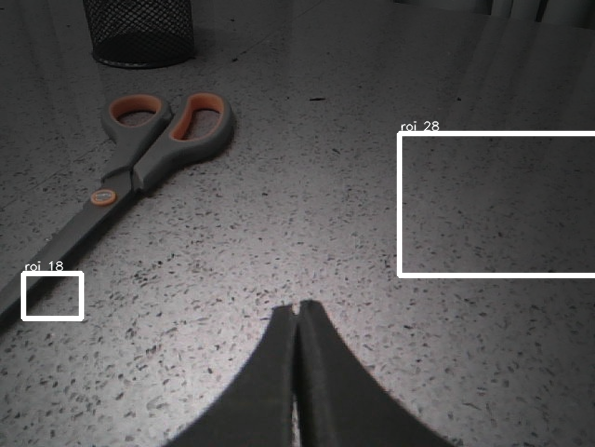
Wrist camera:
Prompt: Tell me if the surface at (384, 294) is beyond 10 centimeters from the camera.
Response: Yes.

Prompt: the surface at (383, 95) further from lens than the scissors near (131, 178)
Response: Yes.

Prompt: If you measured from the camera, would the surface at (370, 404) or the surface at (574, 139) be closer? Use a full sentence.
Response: The nearer to the camera, of the surface at (370, 404) and the surface at (574, 139), is the surface at (370, 404).

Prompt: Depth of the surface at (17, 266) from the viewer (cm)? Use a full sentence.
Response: Along the camera's viewing axis, the surface at (17, 266) is 18.4 centimeters out.

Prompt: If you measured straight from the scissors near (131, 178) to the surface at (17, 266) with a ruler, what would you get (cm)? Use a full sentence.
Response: A string stretched from the scissors near (131, 178) to the surface at (17, 266) would measure 6.4 centimeters.

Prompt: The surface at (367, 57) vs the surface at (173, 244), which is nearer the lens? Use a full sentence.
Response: Between the surface at (367, 57) and the surface at (173, 244), the one that comes first in depth is the surface at (173, 244).

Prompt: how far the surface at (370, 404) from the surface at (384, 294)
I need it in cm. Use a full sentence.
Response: The vector from the surface at (370, 404) to the surface at (384, 294) has a length of 11.2 centimeters.

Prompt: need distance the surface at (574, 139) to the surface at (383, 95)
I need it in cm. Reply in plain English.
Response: Straight-line distance, the surface at (574, 139) to the surface at (383, 95): 12.6 centimeters.

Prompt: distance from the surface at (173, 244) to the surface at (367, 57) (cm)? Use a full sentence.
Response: The surface at (173, 244) and the surface at (367, 57) sit about 26.9 centimeters from each other.

